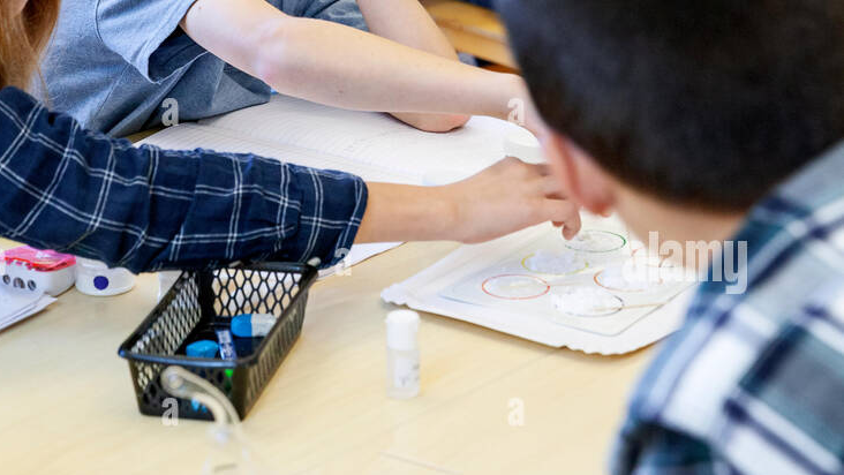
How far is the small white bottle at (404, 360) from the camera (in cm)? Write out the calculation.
Opposite edges: (402, 309), (402, 399)
True size ≈ 6.5 cm
Apparent size = 399 − 309 = 90 px
Focal length ≈ 1650 px
Depth = focal length × true size / apparent size = 1650 × 6.5 / 90 = 119.2 cm
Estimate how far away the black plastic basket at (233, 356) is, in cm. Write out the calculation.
Opposite edges: (122, 343), (297, 342)
True size ≈ 13.1 cm
Apparent size = √((297 − 122)² + (343 − 342)²) = 175 px
Depth = focal length × true size / apparent size = 1650 × 13.1 / 175 = 123.5 cm
